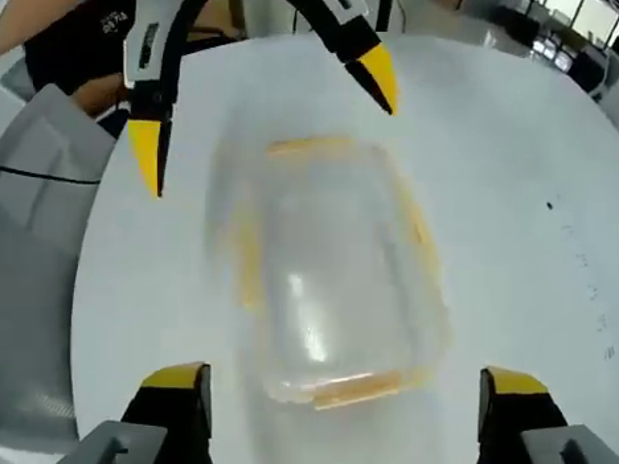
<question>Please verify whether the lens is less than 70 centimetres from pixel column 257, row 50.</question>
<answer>yes</answer>
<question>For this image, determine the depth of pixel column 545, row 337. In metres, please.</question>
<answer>0.190 metres</answer>
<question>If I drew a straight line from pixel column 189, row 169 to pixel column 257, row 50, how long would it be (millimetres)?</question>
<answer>326 millimetres</answer>
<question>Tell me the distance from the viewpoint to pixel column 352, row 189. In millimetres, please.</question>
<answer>279 millimetres</answer>
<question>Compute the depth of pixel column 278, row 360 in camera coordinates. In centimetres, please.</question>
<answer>20.3 centimetres</answer>
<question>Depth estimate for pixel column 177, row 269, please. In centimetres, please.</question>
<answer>24.6 centimetres</answer>
